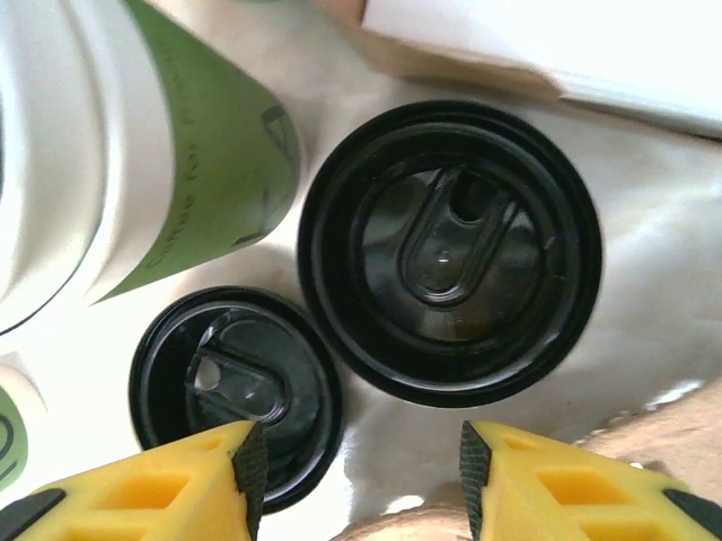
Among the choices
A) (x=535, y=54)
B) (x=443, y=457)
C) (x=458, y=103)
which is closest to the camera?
(x=458, y=103)

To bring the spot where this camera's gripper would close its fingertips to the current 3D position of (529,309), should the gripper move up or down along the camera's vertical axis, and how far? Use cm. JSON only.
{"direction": "up", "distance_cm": 2.5}

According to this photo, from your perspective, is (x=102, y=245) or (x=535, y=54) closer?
(x=102, y=245)

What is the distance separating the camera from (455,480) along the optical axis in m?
0.175

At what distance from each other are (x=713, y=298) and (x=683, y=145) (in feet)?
0.163

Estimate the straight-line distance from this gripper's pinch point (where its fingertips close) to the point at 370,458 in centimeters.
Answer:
9.9

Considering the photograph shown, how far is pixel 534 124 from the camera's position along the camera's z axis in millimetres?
147

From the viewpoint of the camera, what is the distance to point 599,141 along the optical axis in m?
0.143

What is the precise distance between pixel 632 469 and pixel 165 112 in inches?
4.00

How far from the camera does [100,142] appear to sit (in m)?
0.070

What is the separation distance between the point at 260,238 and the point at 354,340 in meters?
0.056

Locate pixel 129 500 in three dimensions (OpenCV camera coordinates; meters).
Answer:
(-0.036, 0.035, 0.069)

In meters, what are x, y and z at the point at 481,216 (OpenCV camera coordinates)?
(0.037, -0.018, 0.136)

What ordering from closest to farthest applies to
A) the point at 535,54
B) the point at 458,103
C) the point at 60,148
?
the point at 60,148 < the point at 458,103 < the point at 535,54

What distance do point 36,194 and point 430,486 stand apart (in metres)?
0.169

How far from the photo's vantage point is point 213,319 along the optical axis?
0.184m

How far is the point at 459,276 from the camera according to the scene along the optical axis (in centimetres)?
14.3

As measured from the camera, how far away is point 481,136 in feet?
0.383

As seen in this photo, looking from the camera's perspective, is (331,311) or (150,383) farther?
(150,383)

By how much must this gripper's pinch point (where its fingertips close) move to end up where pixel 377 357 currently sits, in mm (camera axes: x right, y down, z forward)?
(5, -9, 50)

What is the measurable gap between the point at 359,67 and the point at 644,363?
0.144m

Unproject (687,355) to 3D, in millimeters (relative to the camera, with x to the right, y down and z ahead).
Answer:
(108, 27, 146)

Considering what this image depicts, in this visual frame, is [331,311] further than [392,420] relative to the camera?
No

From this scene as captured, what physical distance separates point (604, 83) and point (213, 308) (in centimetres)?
15.7

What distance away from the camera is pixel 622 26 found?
5.31 inches

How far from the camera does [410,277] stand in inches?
5.83

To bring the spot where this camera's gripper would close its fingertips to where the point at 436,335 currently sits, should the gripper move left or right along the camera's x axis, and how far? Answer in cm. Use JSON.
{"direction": "right", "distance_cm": 2.4}
